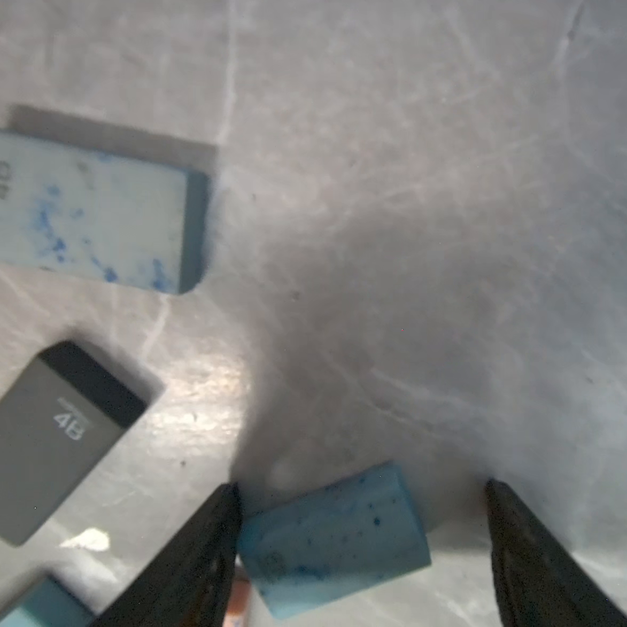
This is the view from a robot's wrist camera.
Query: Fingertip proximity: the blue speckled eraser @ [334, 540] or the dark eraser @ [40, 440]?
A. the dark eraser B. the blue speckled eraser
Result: B.
